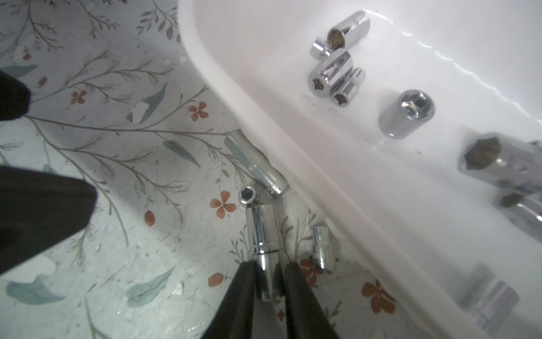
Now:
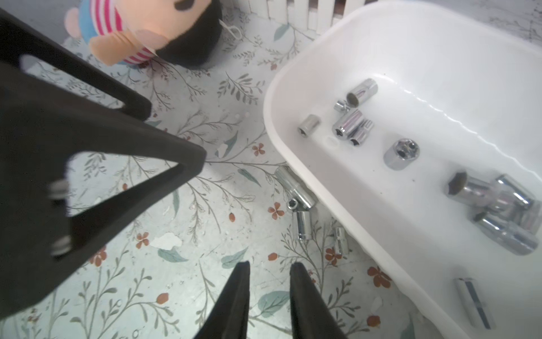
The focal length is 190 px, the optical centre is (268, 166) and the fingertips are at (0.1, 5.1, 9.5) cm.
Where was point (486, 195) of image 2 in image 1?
[526, 169]
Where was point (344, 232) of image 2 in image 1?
[328, 233]
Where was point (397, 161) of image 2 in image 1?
[399, 125]
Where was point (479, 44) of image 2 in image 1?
out of view
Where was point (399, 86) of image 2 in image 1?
[396, 27]
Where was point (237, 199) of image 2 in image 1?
[160, 188]
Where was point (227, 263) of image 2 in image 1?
[136, 298]
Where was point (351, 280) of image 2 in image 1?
[339, 306]
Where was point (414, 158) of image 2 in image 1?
[426, 118]
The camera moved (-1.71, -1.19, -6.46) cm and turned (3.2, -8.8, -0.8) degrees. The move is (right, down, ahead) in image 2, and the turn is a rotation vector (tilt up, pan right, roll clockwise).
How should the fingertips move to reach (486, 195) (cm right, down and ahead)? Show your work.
Match in image 1: (526, 169)
Lens distortion: small
With the camera's turn undone = (526, 169) rotated by (-3.2, 8.8, 0.8) degrees = (633, 187)
Disparity in x = 633 - 486 = 147 px
Pixels from centre = 633 - 268 = 365 px
Depth = (focal length * move right - pixels from centre * move ahead) / disparity = (190 * (-1.71) - 365 * (-6.46)) / 147 = (-324.9 - (-2357.9)) / 147 = 2033 / 147 = 13.8 cm
Right of the camera ~ 16.0 cm
Down from the camera ~ 2.0 cm
From the fingertips = (right, down, depth) - fingertips = (16.0, 2.0, 13.8) - (0.1, 5.1, 9.5) = (15.9, -3.1, 4.3) cm
If I closed now, would that point be between the fingertips? no
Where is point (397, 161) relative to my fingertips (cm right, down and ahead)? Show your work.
Match in image 1: (399, 125)
Lens distortion: small
With the camera's turn undone = (399, 125) rotated by (-3.2, 8.8, 0.8) degrees = (446, 134)
Disparity in x = 446 - 397 = 49 px
Pixels from centre = 446 - 268 = 178 px
Depth = (focal length * move right - pixels from centre * move ahead) / disparity = (190 * (-1.71) - 178 * (-6.46)) / 49 = (-324.9 - (-1149.88)) / 49 = 824.98 / 49 = 16.8 cm
Right of the camera = (x - centre x) * depth / focal length = (397 - 268) * 16.8 / 190 = 11.4 cm
Down from the camera = (y - centre y) * depth / focal length = (161 - 166) * 16.8 / 190 = -0.4 cm
From the fingertips = (right, down, depth) - fingertips = (11.4, -0.4, 16.8) - (0.1, 5.1, 9.5) = (11.3, -5.5, 7.3) cm
If I closed now, would that point be between the fingertips? no
